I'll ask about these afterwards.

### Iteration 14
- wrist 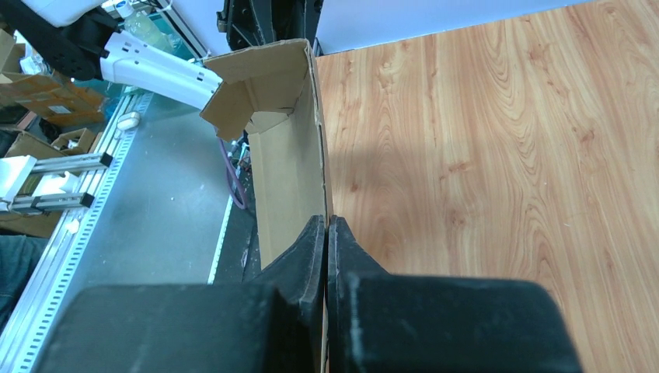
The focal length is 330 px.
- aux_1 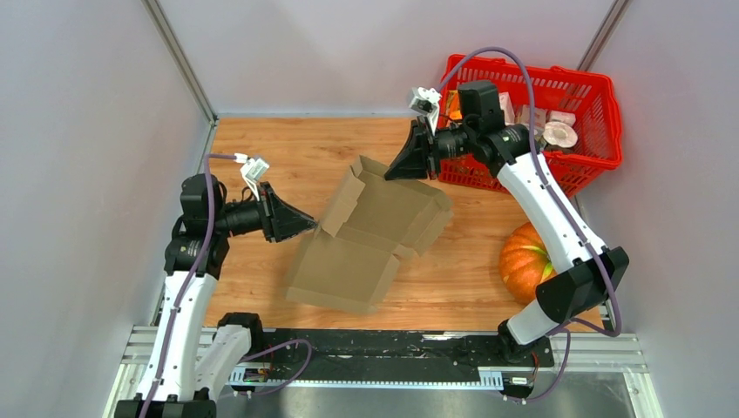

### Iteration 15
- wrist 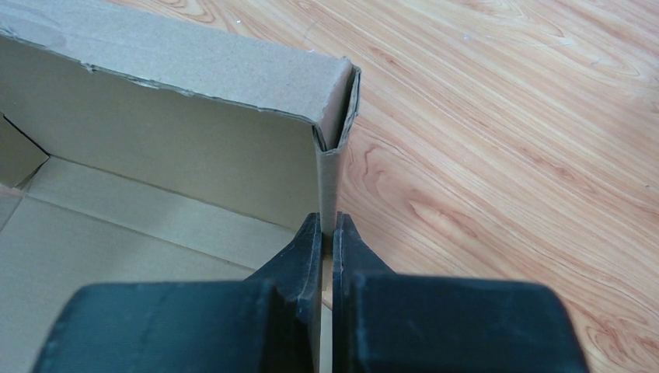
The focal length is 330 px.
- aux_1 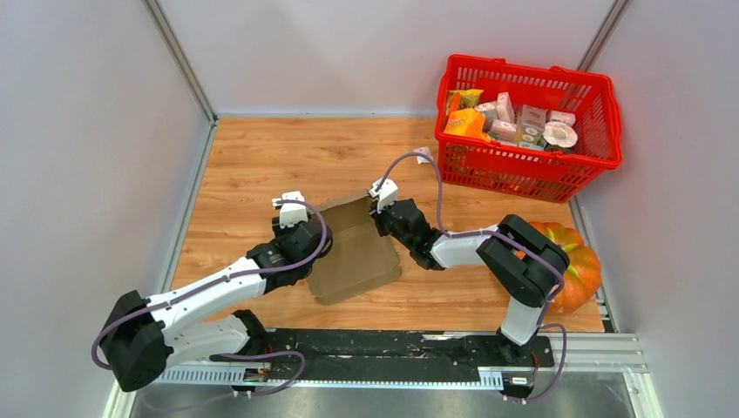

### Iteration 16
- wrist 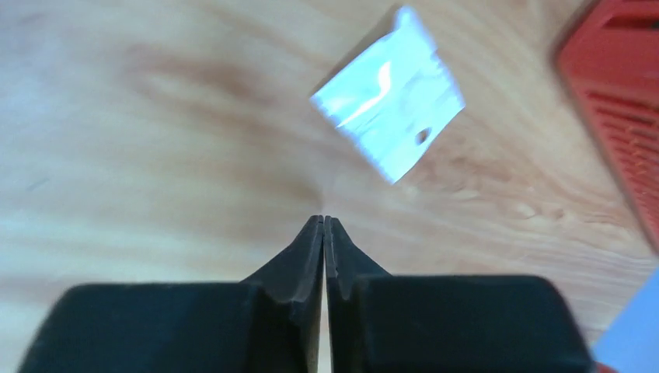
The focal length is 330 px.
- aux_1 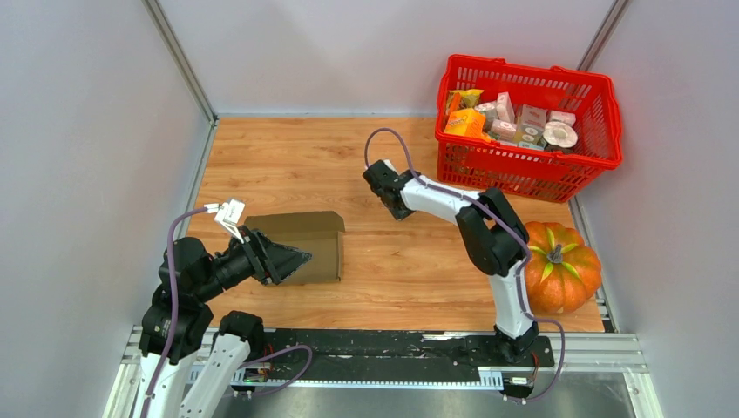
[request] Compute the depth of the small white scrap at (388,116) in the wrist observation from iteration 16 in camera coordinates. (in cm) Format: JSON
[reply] {"answer_cm": 14.9}
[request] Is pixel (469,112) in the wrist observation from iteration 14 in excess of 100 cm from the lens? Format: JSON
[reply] {"answer": false}
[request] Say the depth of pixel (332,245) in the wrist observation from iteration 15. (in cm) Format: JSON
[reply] {"answer_cm": 11.0}
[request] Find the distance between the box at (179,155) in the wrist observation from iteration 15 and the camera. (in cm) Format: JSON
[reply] {"answer_cm": 16.6}
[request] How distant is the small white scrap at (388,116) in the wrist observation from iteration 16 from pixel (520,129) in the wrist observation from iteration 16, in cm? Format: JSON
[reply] {"answer_cm": 9.5}
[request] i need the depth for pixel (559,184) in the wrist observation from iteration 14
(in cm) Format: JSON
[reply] {"answer_cm": 46.3}
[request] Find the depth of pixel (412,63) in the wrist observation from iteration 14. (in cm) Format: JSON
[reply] {"answer_cm": 65.9}
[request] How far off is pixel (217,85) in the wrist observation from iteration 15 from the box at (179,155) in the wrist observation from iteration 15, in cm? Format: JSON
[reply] {"answer_cm": 9.0}
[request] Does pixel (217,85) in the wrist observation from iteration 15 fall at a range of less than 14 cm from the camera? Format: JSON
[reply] {"answer": true}
